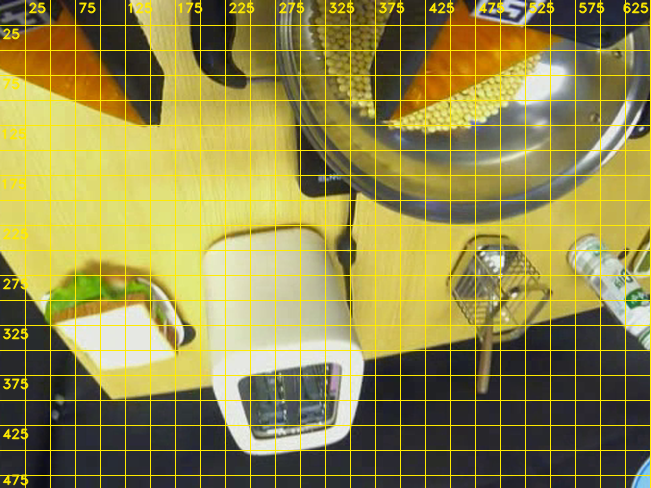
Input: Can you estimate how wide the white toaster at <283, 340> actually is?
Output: 11.5 cm
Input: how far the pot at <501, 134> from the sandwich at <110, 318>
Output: 37.7 cm
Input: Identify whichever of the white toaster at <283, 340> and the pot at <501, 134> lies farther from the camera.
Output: the white toaster
